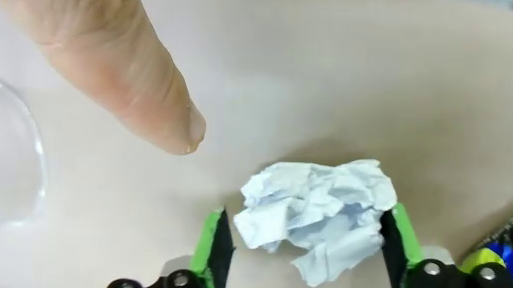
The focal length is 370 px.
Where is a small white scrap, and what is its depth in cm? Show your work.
Location: (323, 208)
Edges: (236, 226), (379, 222)
Size in the image = √((379 - 236)² + (226 - 222)²) = 143 px
Real size ≈ 5.3 cm
Distance from the camera = focal length × real size / size in the image = 370 × 5.3 / 143 = 13.7 cm
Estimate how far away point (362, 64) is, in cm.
14.0
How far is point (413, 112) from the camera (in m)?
0.14
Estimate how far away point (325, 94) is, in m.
0.14
